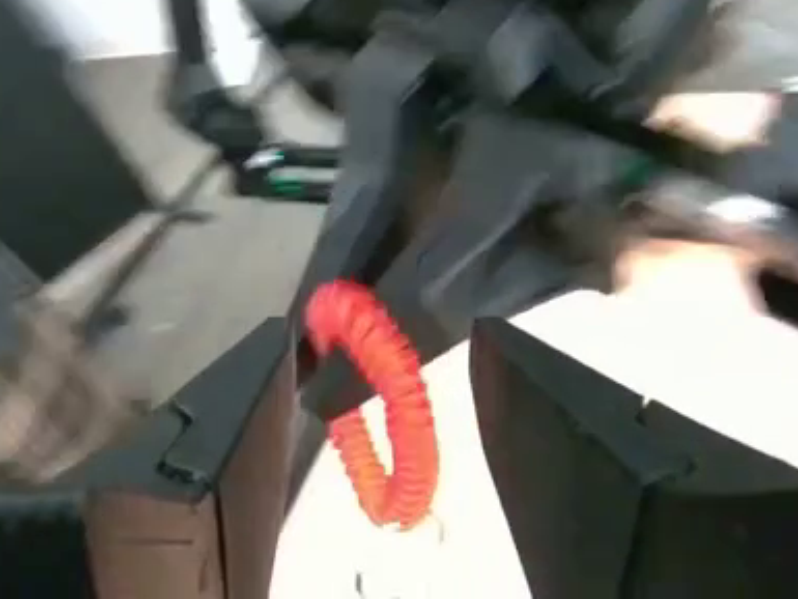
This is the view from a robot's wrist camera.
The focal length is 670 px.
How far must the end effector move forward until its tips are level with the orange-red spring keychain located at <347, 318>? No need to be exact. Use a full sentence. In the gripper's forward direction, the gap from the tips to the orange-red spring keychain located at <347, 318> measures 4 cm.
